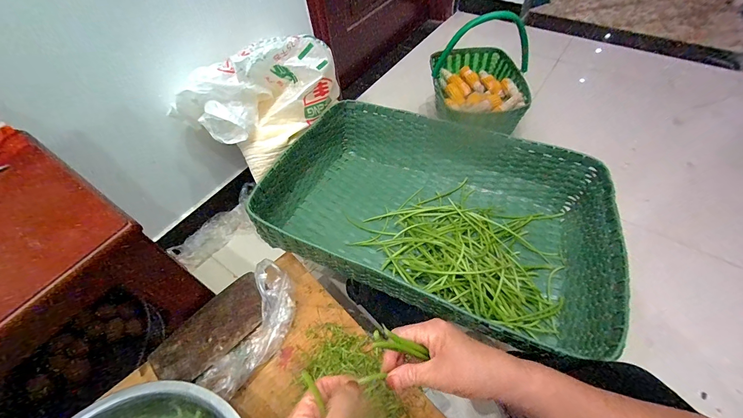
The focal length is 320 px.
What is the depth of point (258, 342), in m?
0.49
